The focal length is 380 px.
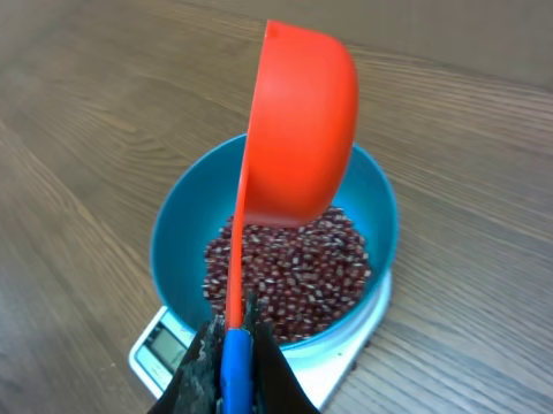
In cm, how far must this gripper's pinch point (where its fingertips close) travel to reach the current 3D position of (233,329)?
1.9

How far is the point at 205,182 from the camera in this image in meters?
0.304

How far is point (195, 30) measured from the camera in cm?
61.5

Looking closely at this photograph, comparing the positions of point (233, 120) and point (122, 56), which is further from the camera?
point (122, 56)

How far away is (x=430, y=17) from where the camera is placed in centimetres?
39.9

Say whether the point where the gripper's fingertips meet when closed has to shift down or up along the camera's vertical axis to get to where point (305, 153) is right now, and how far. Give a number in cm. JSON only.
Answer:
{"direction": "up", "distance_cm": 5.0}

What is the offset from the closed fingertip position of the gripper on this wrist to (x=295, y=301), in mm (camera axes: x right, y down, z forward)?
(21, 32, 171)

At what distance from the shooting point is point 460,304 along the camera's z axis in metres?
0.294

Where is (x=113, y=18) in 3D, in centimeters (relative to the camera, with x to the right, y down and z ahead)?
(-33.0, -38.2, 72.6)

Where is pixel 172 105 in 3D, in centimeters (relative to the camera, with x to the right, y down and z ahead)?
(-14.8, -14.5, 51.8)

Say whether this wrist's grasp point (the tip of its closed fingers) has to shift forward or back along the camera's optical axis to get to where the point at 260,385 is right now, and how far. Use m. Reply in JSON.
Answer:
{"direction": "back", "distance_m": 0.031}

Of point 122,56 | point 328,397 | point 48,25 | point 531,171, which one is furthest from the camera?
point 48,25

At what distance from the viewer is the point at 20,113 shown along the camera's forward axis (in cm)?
62.2

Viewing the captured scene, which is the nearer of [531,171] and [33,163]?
[531,171]

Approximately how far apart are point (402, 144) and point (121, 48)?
53.2cm

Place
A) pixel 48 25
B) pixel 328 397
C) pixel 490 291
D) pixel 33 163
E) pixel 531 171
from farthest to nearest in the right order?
pixel 48 25
pixel 33 163
pixel 531 171
pixel 490 291
pixel 328 397

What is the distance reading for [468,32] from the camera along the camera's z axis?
15.17 inches

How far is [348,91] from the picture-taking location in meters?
0.113

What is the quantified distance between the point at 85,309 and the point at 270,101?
35.7 centimetres

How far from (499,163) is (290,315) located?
0.238 m

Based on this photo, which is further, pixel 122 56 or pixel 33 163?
pixel 122 56

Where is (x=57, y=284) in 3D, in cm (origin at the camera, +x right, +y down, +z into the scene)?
(-24.6, 8.7, 39.8)

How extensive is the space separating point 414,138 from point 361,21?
0.576 feet

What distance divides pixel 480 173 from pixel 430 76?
140 mm

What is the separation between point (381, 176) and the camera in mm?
245

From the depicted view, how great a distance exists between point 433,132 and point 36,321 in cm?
45.7

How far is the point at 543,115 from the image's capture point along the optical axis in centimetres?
36.6
